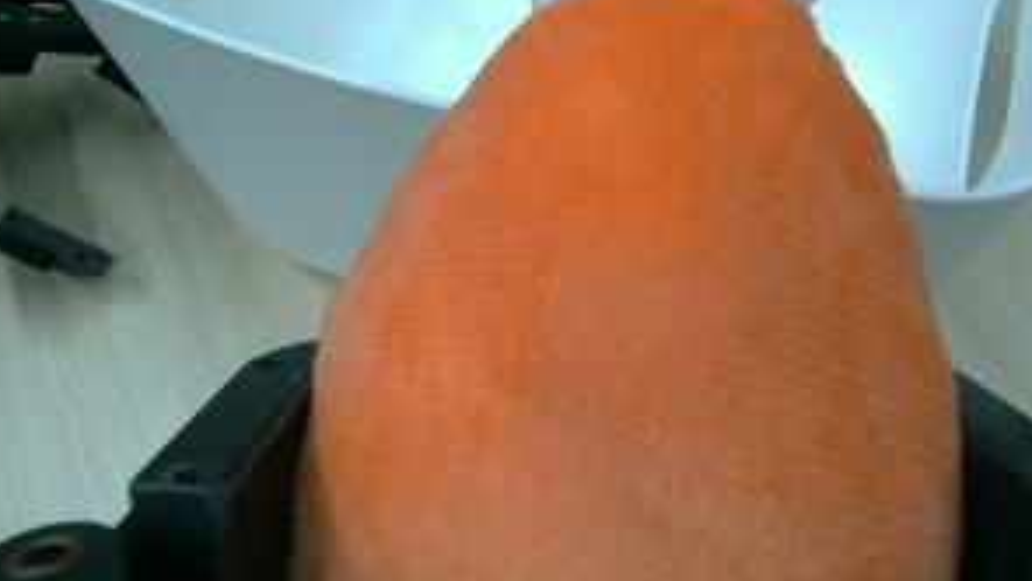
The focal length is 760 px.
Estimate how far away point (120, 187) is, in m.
0.334
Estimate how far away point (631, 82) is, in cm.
6.5
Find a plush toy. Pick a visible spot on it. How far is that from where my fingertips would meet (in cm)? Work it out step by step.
Where the fingertips would meet: pixel (576, 390), depth: about 11.2 cm
Plush toy: pixel (634, 404), depth: about 5.8 cm
Forward = object depth - fingertip depth = 5.8 - 11.2 = -5.4 cm
Right of the fingertips: about 0.0 cm
Down from the fingertips: about -0.3 cm
Distance = sqrt(forward^2 + right^2 + down^2) = sqrt((-5.4)^2 + 0.0^2 + (-0.3)^2) = 5.4 cm
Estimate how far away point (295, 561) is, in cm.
7.2
